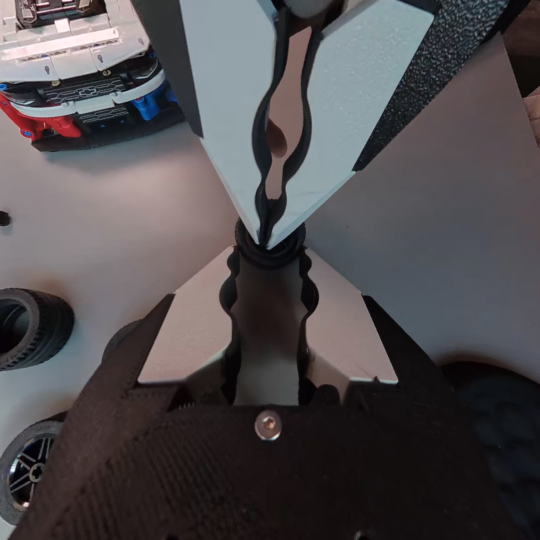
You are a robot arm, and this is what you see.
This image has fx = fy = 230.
- What depth would a depth sensor at the camera report for point column 20, row 444 (millimeters)? A rough figure will do.
= 110
- Less than 100 millimetres from the camera: is that where point column 275, row 166 is?
= nope
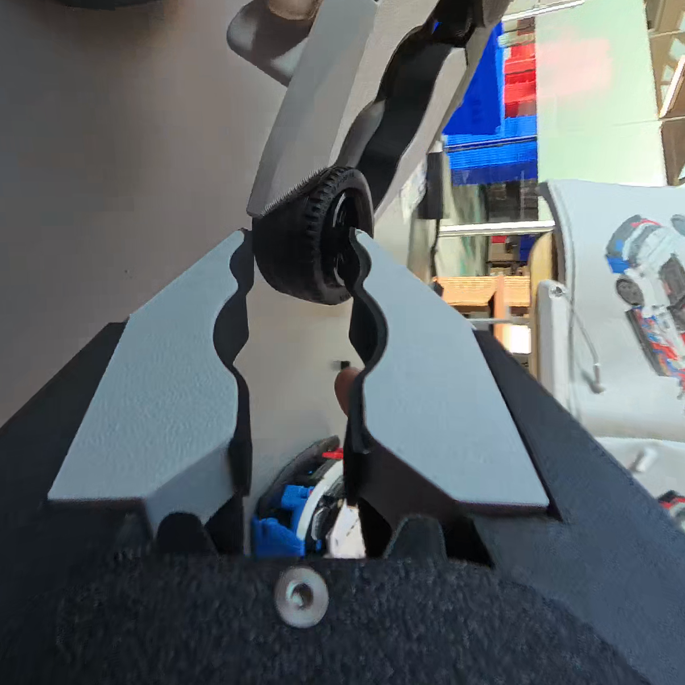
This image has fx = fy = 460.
- What depth would a depth sensor at the camera report for the tyre at pixel column 307, row 250 (millimeters)? A rough figure will do.
= 125
- Less than 300 millimetres from the camera: is that where the instruction booklet at pixel column 679, row 321 is?
= nope
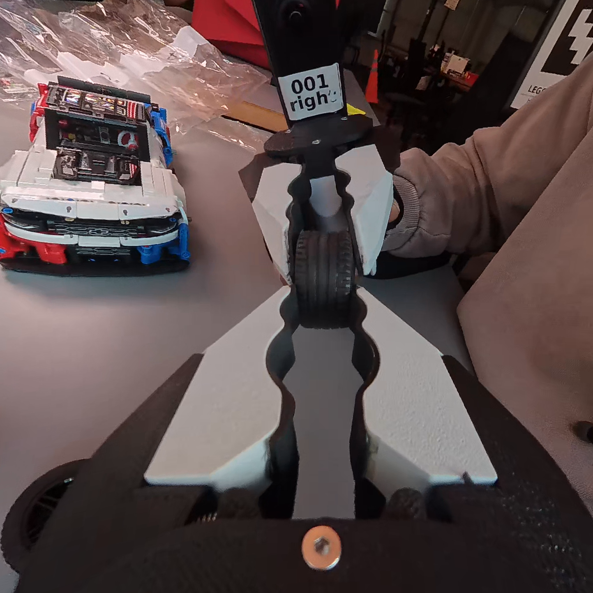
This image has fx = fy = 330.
- What depth would a depth sensor at the camera report for point column 165, row 514 (millimeters)? A rough figure will do.
= 57
- Less than 200 millimetres from the camera: is that where the black rubber tyre at pixel column 322, row 281 is?
= yep
